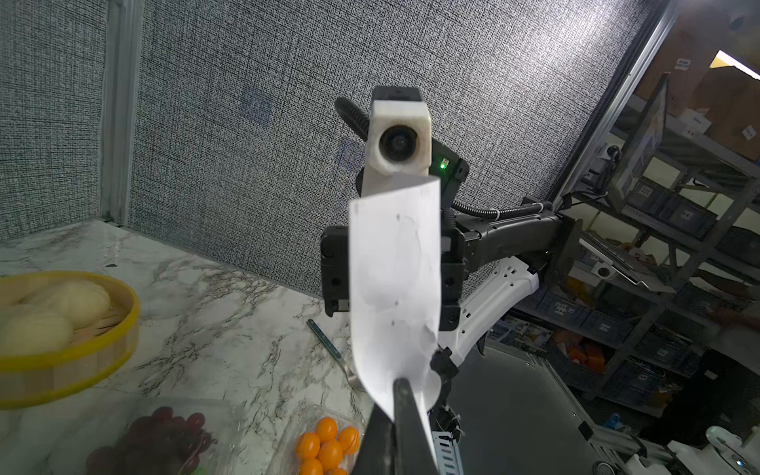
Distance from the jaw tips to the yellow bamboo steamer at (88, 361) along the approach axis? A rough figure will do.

16 cm

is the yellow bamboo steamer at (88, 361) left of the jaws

Yes

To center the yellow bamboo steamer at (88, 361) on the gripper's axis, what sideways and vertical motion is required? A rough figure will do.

35 cm left / 17 cm down

